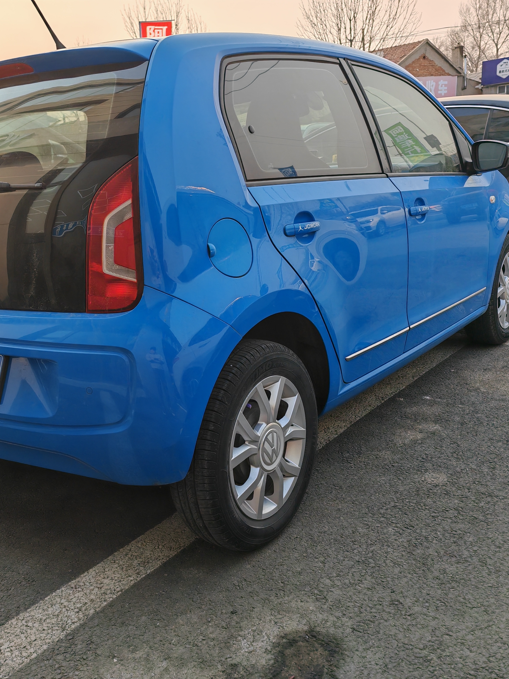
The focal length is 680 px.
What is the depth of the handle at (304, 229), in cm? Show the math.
Edge pixels: (283, 230), (320, 226)
Real span: about 10.3 cm
Span in pixels = sqrt((320 - 283)^2 + (230 - 226)^2) = 37 px
Distance = focal length * real span / span in pixels = 680 * 10.3 / 37 = 189.3 cm
